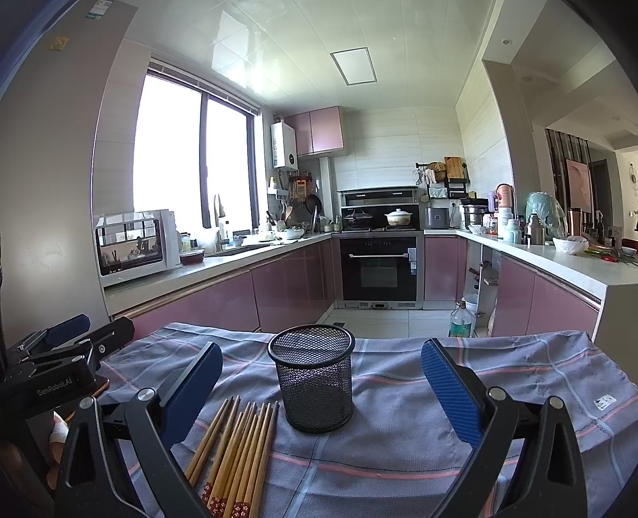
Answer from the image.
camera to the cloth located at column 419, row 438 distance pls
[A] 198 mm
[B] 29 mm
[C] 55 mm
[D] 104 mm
[A] 198 mm
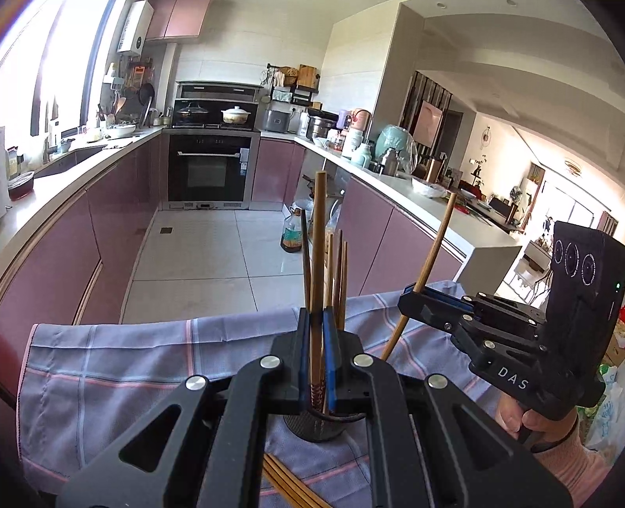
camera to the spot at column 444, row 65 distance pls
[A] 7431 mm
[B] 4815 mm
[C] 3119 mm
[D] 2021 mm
[D] 2021 mm
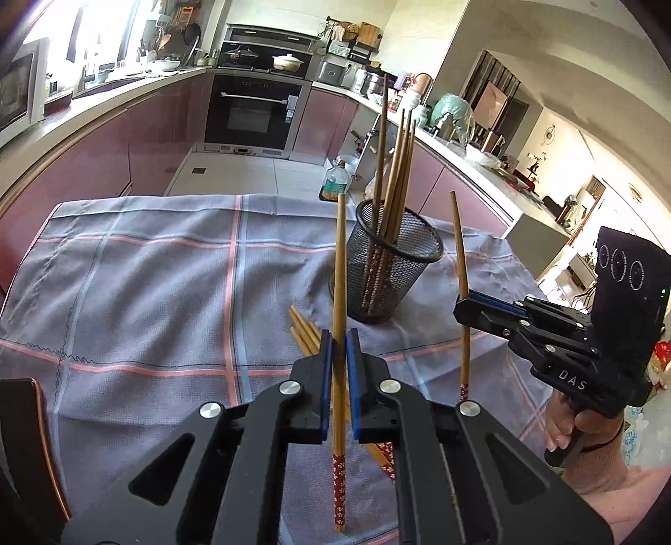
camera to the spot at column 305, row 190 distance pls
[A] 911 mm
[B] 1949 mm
[B] 1949 mm
